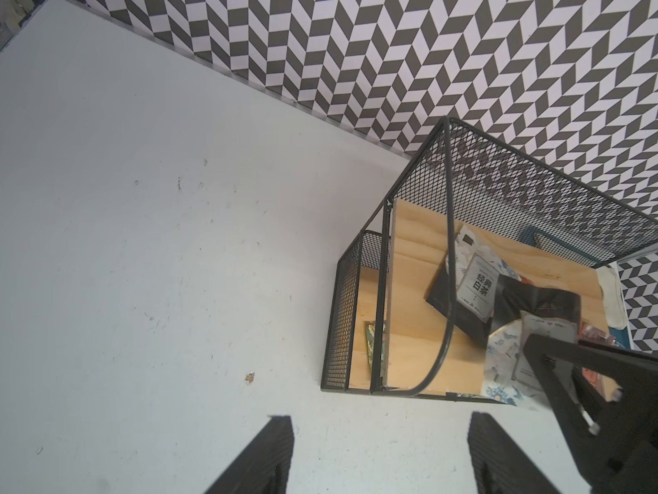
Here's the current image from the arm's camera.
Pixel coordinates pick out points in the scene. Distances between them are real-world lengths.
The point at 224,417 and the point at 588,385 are 324 millimetres apart.
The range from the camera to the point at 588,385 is 160 millimetres.
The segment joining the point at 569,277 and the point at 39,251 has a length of 567 millimetres.
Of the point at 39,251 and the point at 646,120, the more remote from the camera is the point at 646,120.
